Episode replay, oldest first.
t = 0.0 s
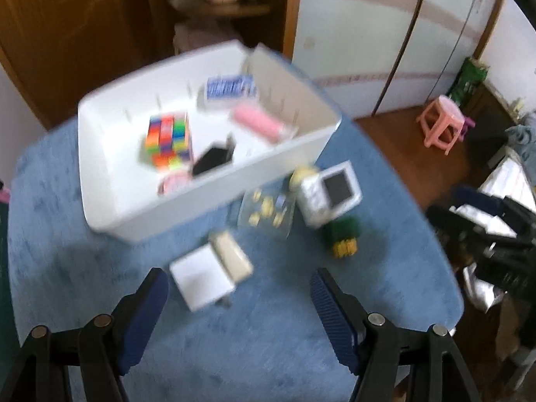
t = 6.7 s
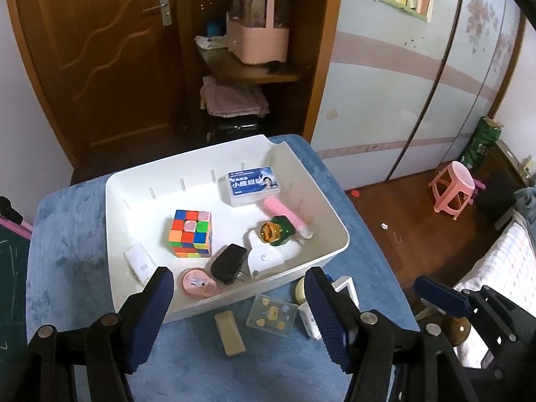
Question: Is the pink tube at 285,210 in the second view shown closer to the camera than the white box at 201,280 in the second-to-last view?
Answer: No

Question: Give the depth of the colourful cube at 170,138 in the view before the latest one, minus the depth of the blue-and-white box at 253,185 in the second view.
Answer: -120 millimeters

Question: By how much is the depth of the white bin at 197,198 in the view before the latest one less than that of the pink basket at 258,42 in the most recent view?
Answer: 404 millimeters

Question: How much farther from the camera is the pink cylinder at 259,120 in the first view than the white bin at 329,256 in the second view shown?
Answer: 58 millimeters

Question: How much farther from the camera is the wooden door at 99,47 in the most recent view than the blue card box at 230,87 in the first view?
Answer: 471 millimeters

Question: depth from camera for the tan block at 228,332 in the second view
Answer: Approx. 269 millimeters

